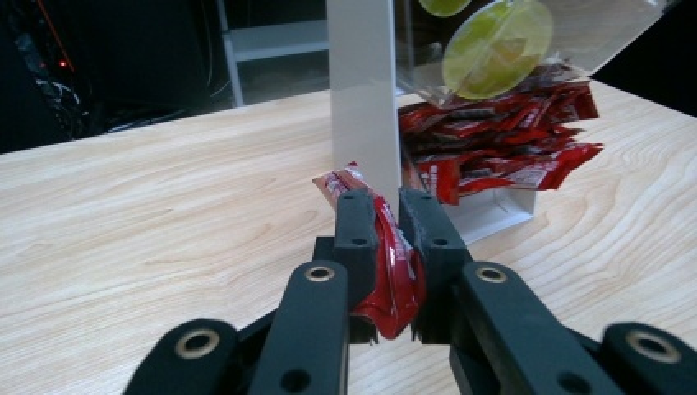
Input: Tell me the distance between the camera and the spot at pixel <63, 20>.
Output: 143.9 centimetres
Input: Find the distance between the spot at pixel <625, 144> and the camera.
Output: 41.1 centimetres
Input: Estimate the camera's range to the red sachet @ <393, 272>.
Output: 8.7 centimetres
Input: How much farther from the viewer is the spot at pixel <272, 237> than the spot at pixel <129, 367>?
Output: 8.3 centimetres
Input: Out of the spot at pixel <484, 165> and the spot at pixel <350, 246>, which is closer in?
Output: the spot at pixel <350, 246>
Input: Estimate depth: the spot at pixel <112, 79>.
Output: 158.5 centimetres
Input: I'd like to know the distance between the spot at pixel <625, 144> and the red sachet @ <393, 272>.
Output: 45.6 centimetres
